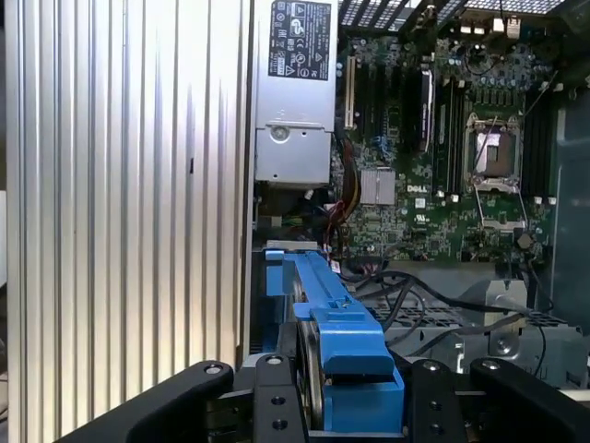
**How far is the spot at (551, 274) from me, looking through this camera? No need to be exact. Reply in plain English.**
48 centimeters from the camera.

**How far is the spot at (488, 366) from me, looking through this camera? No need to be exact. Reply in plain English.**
10 centimeters from the camera.

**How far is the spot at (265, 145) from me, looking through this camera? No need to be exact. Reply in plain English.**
30 centimeters from the camera.

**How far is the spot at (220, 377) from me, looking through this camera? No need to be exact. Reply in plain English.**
9 centimeters from the camera.

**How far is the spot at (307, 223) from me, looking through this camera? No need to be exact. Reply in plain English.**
40 centimeters from the camera.

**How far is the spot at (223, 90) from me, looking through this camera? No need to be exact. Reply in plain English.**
46 centimeters from the camera.

